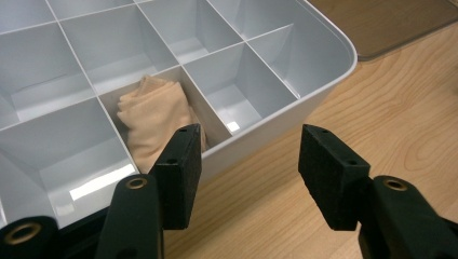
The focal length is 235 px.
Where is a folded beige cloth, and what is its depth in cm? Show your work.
Position in the image: (154, 116)
Endpoints: (127, 140), (182, 88)
Span in pixels = sqrt((182 - 127)**2 + (140 - 88)**2) = 76 px
Physical span ~ 5.4 cm
Depth = focal length * physical span / span in pixels = 235 * 5.4 / 76 = 16.7 cm
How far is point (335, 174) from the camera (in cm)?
7.4
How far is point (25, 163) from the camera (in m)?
0.159
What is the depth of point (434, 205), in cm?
21.5
